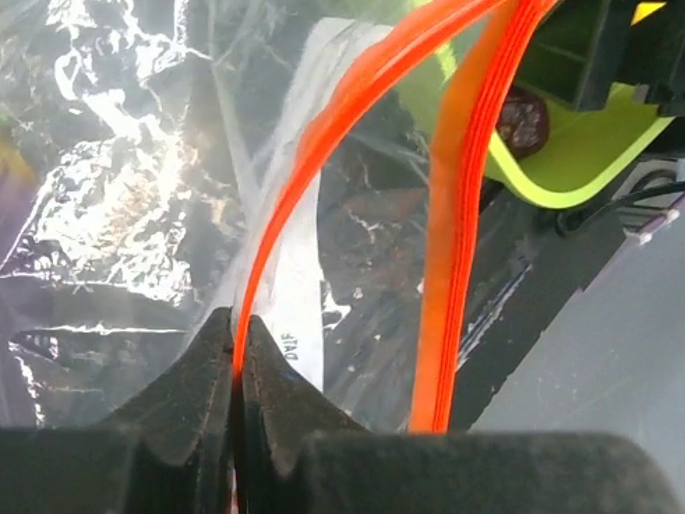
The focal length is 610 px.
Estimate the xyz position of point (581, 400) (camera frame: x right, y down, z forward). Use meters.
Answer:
(0.195, 0.119, 0.537)

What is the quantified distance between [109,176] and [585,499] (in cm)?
27.9

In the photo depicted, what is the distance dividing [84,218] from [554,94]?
24.4 centimetres

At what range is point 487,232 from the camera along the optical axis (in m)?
0.441

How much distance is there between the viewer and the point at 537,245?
0.471 m

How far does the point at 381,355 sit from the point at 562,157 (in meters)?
0.163

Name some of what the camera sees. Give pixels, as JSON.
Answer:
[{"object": "red-orange zipper", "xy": [335, 106]}]

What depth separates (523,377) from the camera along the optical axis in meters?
0.487

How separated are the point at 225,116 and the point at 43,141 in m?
0.093

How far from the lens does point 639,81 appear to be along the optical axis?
317 millimetres

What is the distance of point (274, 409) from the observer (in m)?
0.084

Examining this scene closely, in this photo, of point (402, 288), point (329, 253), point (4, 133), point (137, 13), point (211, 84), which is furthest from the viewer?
point (402, 288)

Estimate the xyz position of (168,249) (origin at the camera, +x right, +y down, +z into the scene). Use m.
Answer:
(-0.090, -0.004, 0.301)

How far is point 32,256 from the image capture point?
262mm

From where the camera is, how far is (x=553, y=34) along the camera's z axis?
12.57 inches

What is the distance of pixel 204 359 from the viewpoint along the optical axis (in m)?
0.105

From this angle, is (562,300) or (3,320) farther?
(562,300)

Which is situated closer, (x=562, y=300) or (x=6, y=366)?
(x=6, y=366)
